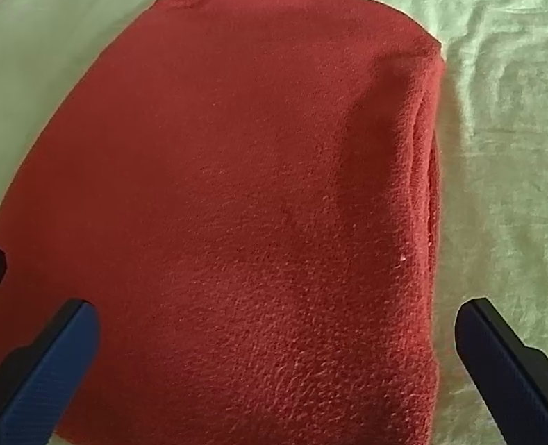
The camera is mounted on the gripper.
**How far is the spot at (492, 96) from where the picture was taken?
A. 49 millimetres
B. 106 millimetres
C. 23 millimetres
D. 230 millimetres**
D

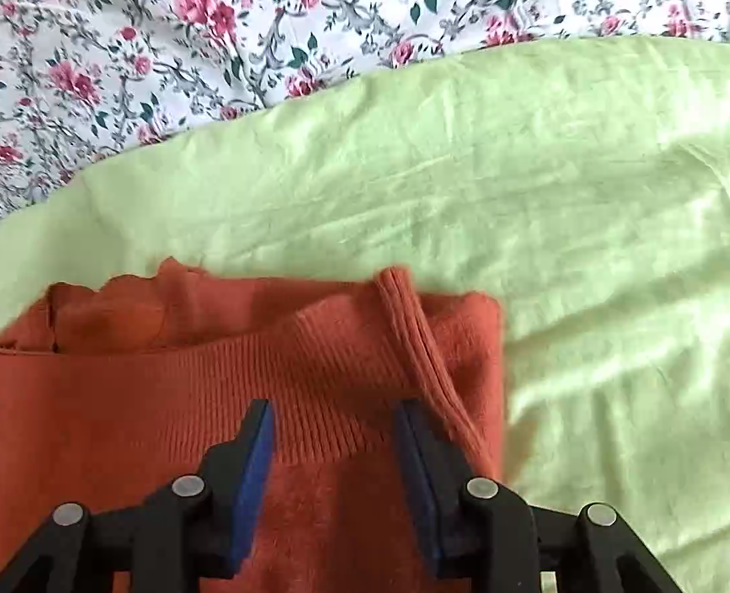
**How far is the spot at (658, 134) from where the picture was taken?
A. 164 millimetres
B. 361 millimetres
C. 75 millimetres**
A

